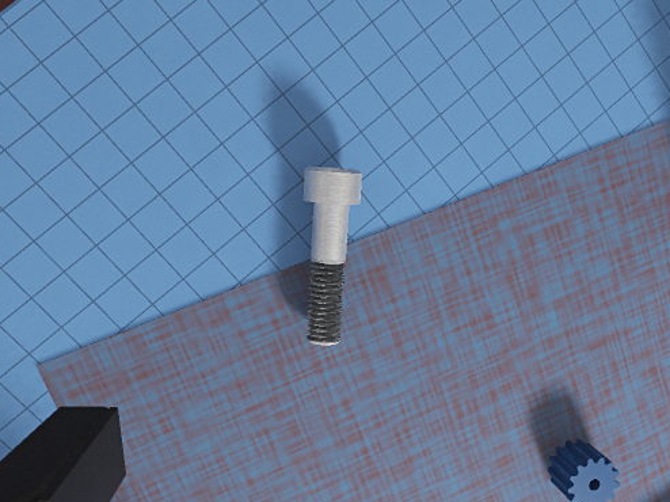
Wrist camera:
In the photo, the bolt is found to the left of the gripper.
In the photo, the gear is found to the right of the gripper.
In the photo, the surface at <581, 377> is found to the right of the gripper.
